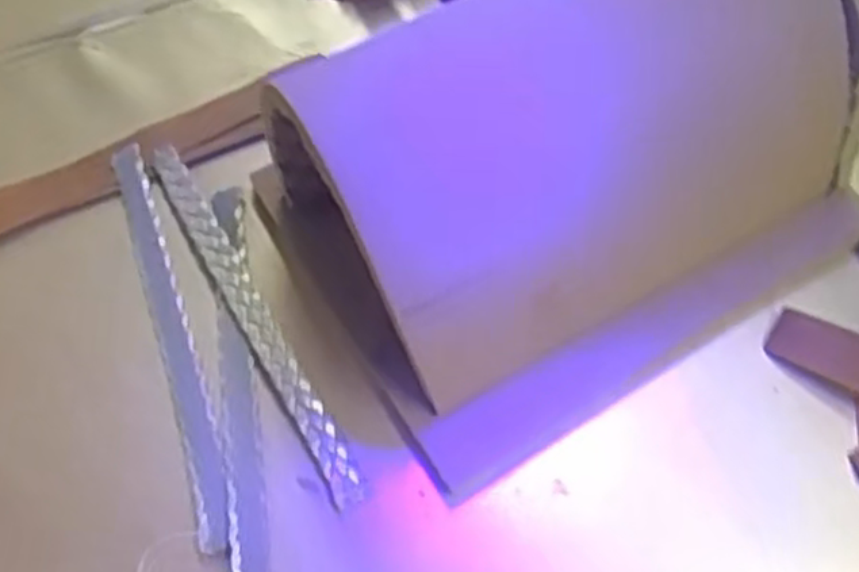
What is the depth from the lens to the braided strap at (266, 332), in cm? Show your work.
Edge pixels: (158, 148), (353, 504)
True size across the view ≈ 15.6 cm
Size in the image = √((353 − 158)² + (504 − 148)²) = 406 px
Focal length ≈ 930 px
Distance = focal length × true size ÷ size in the image = 930 × 15.6 ÷ 406 = 35.7 cm
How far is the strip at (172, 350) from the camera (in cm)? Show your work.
Edge pixels: (131, 146), (222, 554)
True size across the view ≈ 15.9 cm
Size in the image = √((222 − 131)² + (554 − 146)²) = 418 px
Distance = focal length × true size ÷ size in the image = 930 × 15.9 ÷ 418 = 35.4 cm
